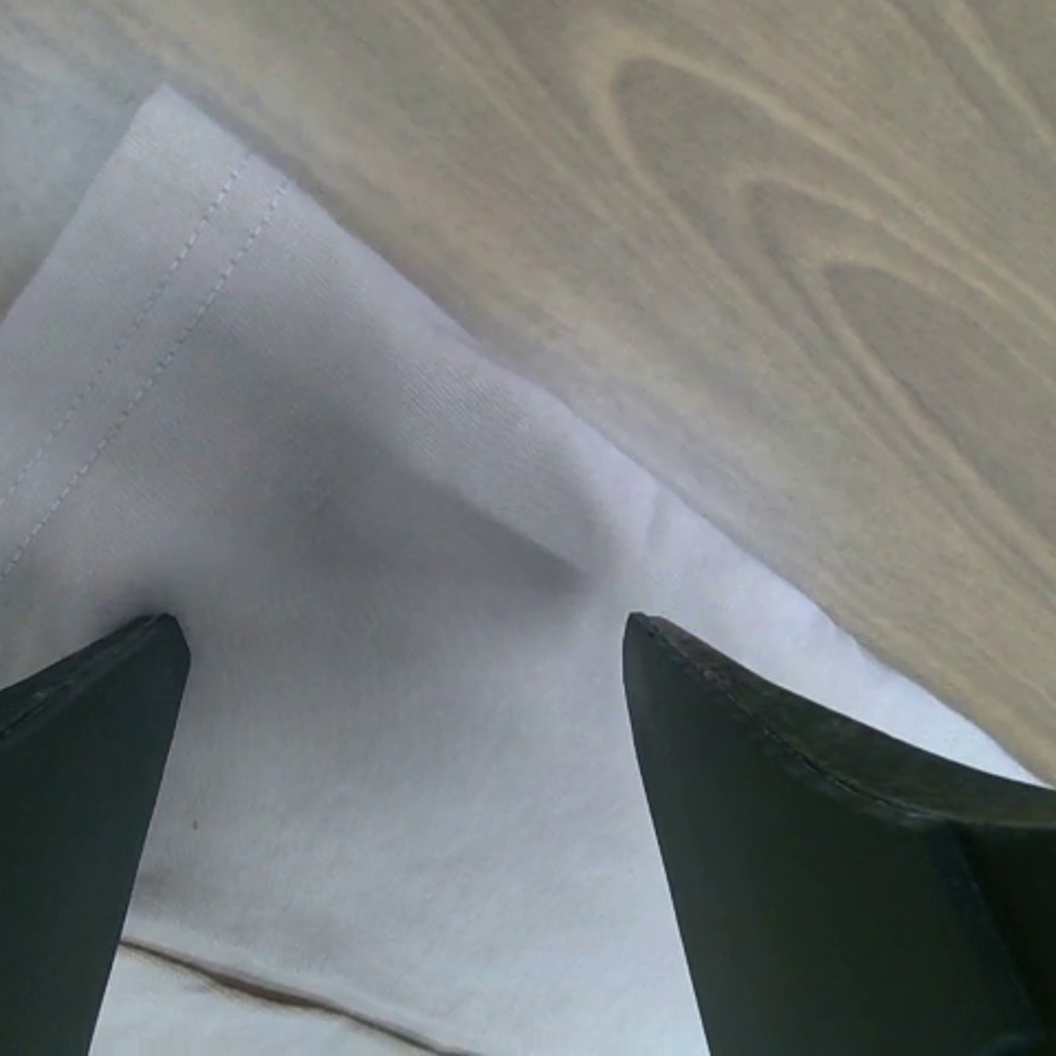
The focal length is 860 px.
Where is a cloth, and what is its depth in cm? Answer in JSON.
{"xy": [221, 423], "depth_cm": 14.6}
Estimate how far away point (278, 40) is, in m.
0.133
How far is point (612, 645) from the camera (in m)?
0.176
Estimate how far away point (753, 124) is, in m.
0.155
